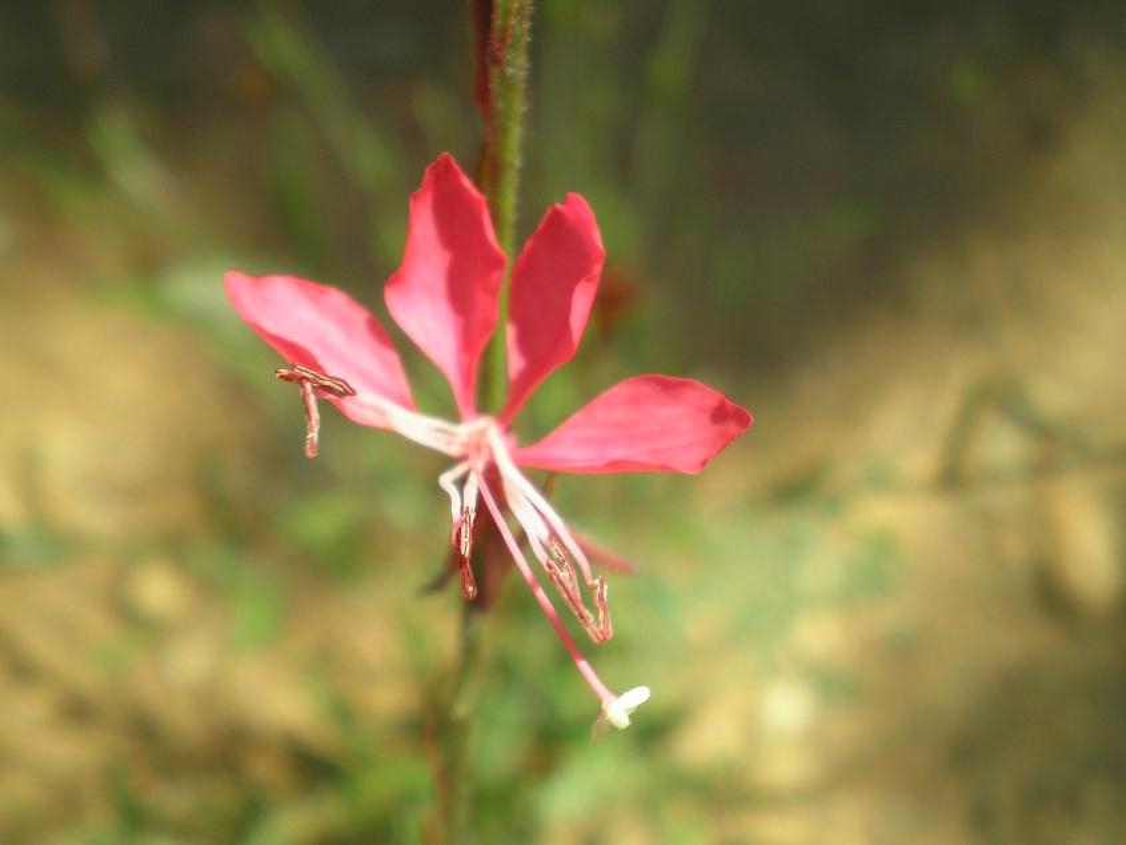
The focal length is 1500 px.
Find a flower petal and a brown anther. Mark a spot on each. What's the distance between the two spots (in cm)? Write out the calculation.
Flower petal: pixel (448, 277), depth ~ 8.0 cm
Brown anther: pixel (574, 595), depth ~ 8.0 cm
Difference across the image ~ 1.8 cm
Depth difference = 8.0 - 8.0 = 0.0 cm
Total distance = sqrt(difference across the image**2 + depth difference**2) = sqrt(1.8**2 + 0.0**2) = 1.8 cm
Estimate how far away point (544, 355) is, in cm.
8.1
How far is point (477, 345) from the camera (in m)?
0.081
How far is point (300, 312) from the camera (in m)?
0.078
